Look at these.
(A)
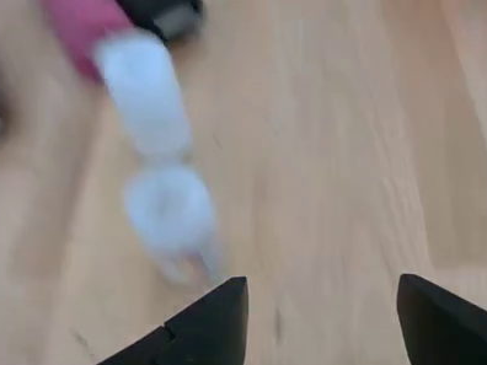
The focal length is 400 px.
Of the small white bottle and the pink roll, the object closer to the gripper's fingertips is the small white bottle.
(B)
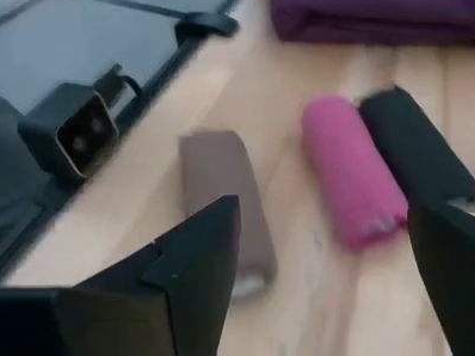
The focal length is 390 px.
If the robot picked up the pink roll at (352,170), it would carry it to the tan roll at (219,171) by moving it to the left in the frame.
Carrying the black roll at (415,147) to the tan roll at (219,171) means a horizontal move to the left in the frame.
